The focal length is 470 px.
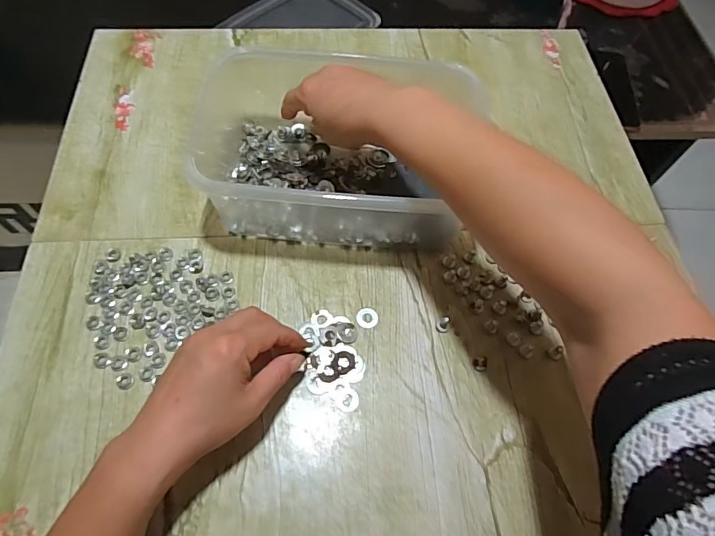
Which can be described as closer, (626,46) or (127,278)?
(127,278)

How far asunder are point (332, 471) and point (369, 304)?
0.137 meters

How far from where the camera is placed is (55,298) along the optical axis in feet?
1.291

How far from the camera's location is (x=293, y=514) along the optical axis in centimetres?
33.3

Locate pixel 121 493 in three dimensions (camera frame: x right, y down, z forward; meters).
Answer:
(-0.135, 0.129, 0.269)

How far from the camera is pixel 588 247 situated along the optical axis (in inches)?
9.62

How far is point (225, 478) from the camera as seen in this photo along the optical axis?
1.117 ft

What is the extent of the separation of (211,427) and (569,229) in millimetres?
241

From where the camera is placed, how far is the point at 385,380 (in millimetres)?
382

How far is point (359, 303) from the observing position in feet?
1.352

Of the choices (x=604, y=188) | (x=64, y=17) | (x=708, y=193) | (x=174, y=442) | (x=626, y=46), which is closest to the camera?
(x=174, y=442)

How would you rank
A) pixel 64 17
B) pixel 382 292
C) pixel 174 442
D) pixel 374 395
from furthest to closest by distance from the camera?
1. pixel 64 17
2. pixel 382 292
3. pixel 374 395
4. pixel 174 442

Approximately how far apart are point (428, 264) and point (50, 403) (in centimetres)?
32.5

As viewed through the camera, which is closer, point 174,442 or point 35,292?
point 174,442

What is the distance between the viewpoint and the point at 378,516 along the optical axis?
0.336m

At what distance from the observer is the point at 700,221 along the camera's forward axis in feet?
4.370

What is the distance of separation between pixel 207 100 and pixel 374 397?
1.200ft

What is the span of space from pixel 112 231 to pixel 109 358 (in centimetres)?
12.3

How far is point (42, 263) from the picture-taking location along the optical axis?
40.7cm

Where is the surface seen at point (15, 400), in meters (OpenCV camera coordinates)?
(-0.257, 0.100, 0.352)

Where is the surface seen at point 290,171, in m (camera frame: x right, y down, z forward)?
(-0.066, -0.094, 0.459)

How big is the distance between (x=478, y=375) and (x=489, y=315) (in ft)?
0.179

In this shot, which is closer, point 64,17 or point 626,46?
point 626,46
